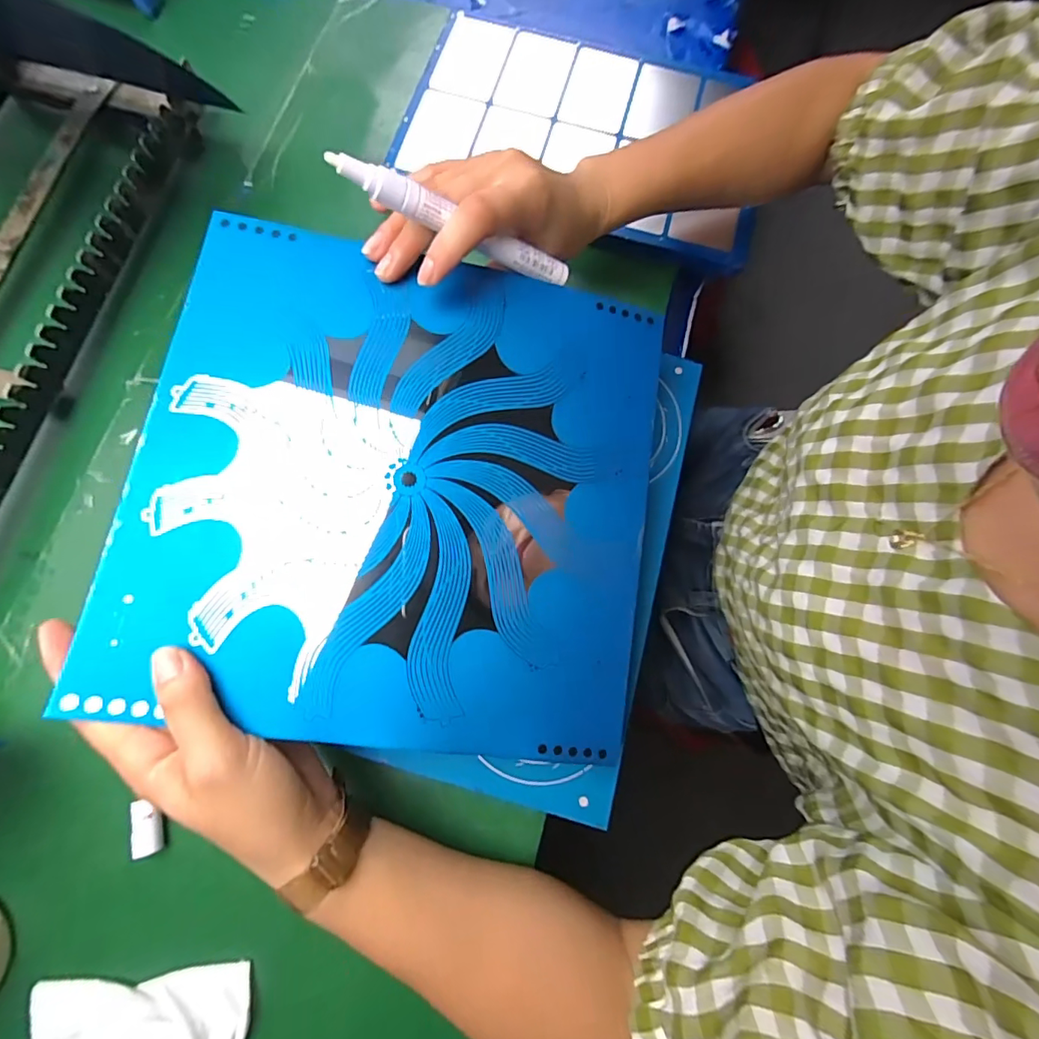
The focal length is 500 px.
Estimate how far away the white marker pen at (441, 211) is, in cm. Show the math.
Opposite edges: (324, 154), (567, 278)
Real span across the line of sight ≈ 13.9 cm
Span in the image = sqrt((567 - 324)^2 + (278 - 154)^2) = 273 px
Depth = focal length * real span / span in the image = 500 * 13.9 / 273 = 25.5 cm
